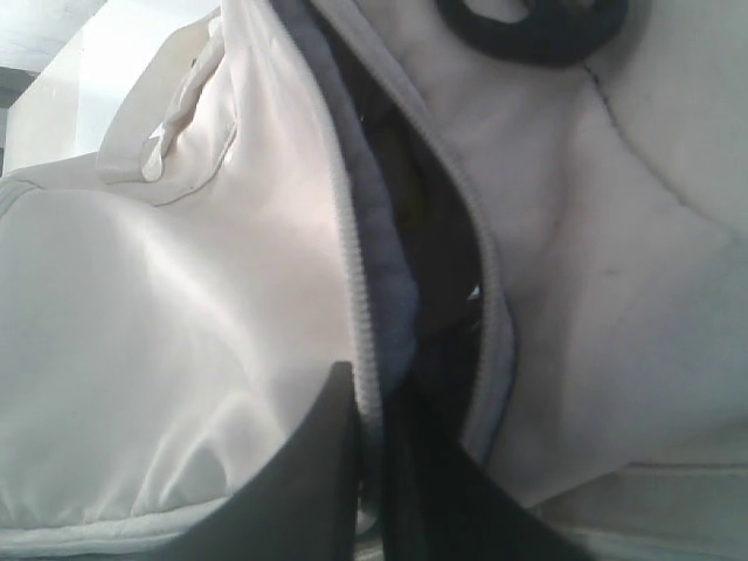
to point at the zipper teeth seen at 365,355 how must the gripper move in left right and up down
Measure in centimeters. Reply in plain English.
Needs 0.1 centimeters to the left and 2.2 centimeters up to point at the zipper teeth seen at 365,355.
